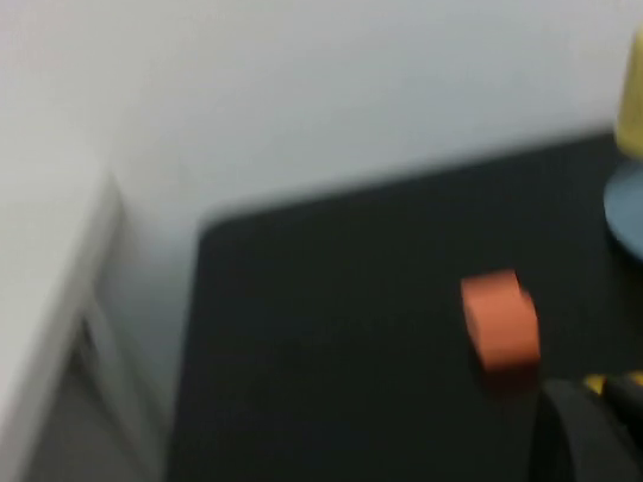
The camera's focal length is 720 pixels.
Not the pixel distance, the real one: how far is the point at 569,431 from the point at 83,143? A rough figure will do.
Around 669mm.
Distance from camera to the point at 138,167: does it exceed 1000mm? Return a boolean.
False
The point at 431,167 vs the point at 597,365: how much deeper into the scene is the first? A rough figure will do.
Around 288mm.
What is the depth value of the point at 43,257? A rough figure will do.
Around 582mm.
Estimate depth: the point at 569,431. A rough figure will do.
Around 96mm.
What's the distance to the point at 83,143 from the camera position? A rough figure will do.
Around 700mm.
